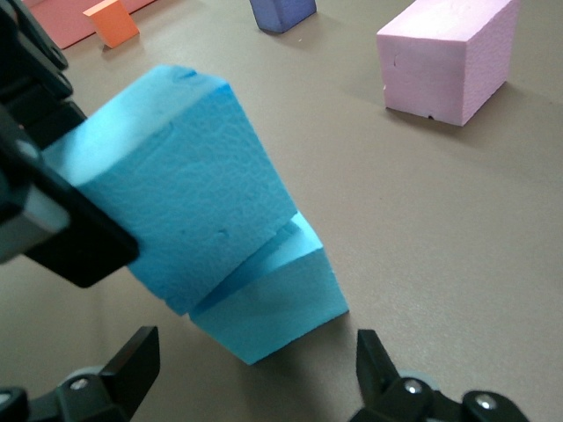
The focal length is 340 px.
How far is point x=383, y=143 from me, looking through this camera in millimeters? Roughly is fine. Just the number. 253
Less than 400 millimeters from the camera: is that where point x=374, y=211 is? Reply YES or NO. YES
How far does point x=530, y=381 sit from point x=462, y=35 in millimeters? Roughly is fine. Just the number. 186
Point x=374, y=211 to point x=169, y=76, how far in millimeters? Roughly is fine. Just the number. 146
Does point x=530, y=381 lie farther from the camera than point x=168, y=34? Reply YES or NO. NO
Give me the depth of point x=462, y=35. (Unit: millimeters) Roughly is fine. Just the number. 202
Find the depth of point x=169, y=76. (Unit: millimeters) Roughly is fine. Just the number. 114
So how far away from us is point x=259, y=153 in this picture in millimeters? Roughly is fine. Just the number. 113
